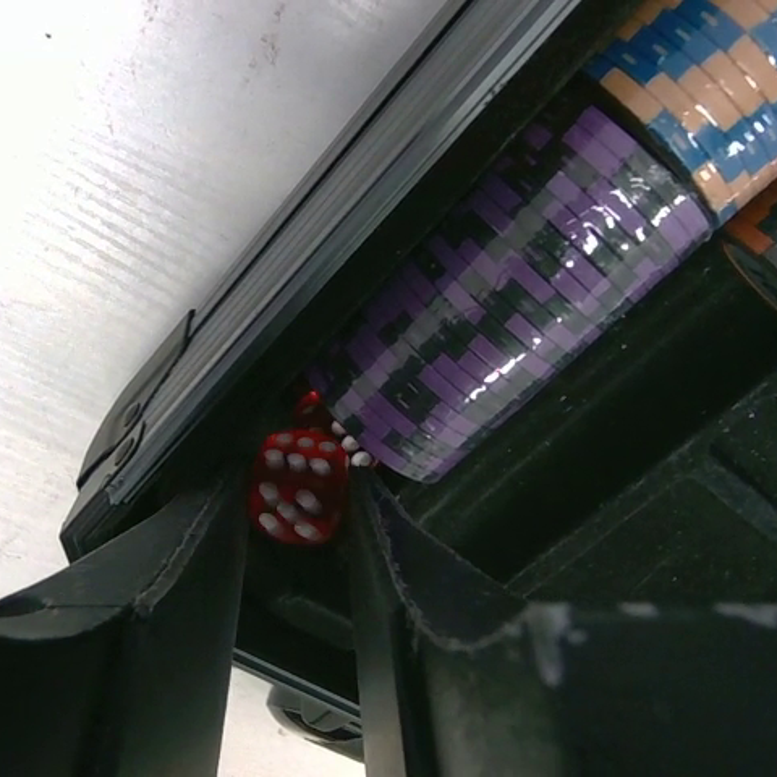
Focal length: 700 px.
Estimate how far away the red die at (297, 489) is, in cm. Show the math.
Actual span ≈ 2.4 cm
Edges: (292, 543), (303, 429)
Span in the image = √((303 - 292)² + (543 - 429)²) = 115 px
Distance = focal length × actual span / span in the image = 700 × 2.4 / 115 = 14.6 cm
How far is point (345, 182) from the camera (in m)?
0.11
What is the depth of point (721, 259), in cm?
15.4
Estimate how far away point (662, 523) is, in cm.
19.5
